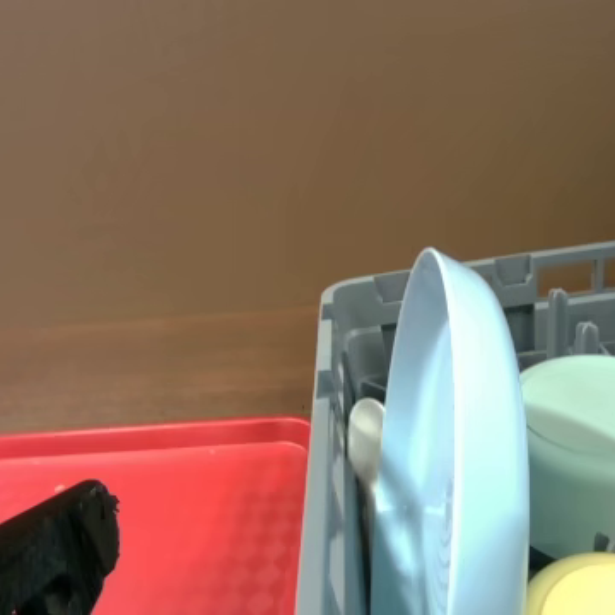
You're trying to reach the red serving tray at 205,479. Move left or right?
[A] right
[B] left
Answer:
B
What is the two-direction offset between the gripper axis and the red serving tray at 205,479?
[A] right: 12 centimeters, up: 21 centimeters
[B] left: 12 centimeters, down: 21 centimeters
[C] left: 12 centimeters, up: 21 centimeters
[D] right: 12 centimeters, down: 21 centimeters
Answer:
B
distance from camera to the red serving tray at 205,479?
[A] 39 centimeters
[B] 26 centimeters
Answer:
A
